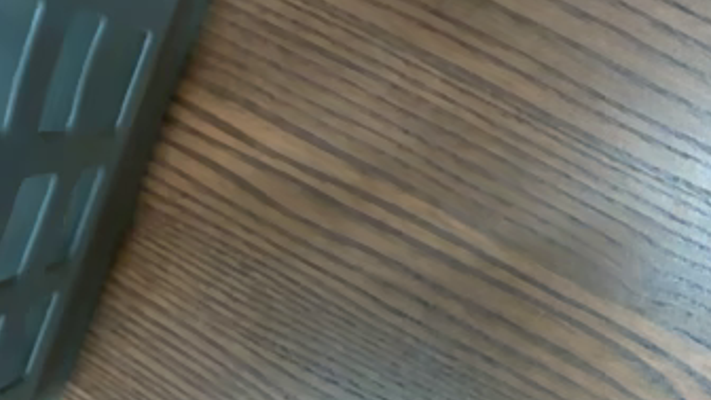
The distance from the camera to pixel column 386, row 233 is 21.5cm.
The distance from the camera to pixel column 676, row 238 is 19.4cm.
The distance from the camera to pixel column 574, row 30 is 19.9cm.
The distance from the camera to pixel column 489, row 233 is 20.7cm.
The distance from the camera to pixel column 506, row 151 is 20.5cm.
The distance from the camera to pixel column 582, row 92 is 19.9cm.
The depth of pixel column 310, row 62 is 21.9cm.
